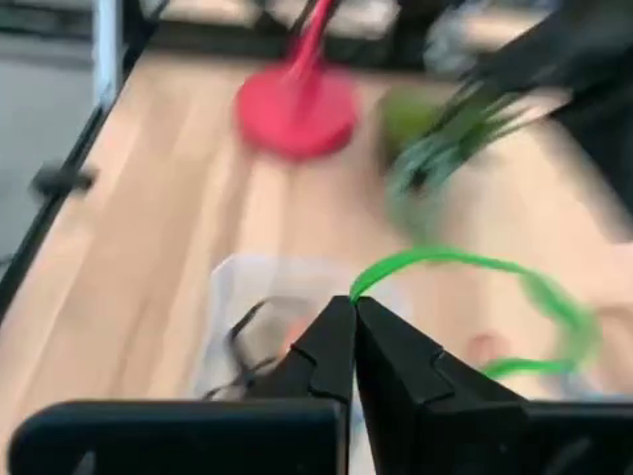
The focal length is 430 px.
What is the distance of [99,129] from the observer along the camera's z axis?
48.2 centimetres

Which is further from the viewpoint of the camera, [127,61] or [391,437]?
[127,61]

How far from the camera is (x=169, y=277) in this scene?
1.261 feet

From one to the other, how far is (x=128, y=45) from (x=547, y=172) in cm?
54.5

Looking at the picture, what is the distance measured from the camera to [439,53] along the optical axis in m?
0.565

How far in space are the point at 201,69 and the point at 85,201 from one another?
23.9 centimetres

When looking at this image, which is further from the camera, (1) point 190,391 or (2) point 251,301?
(2) point 251,301

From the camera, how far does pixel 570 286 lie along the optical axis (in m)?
0.410

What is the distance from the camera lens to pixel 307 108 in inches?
19.01

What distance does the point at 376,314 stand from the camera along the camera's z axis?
0.304ft

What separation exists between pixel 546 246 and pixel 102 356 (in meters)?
0.427

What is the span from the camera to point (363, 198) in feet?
1.483

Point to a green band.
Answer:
[503, 285]

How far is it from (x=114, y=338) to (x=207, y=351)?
0.079m

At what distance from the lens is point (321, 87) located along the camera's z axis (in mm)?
503

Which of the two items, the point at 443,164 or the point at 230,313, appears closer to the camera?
the point at 230,313

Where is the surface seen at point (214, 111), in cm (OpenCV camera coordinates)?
(-12.3, -15.1, 51.2)

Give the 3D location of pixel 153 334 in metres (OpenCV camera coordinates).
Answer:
(-0.137, 0.081, 0.354)
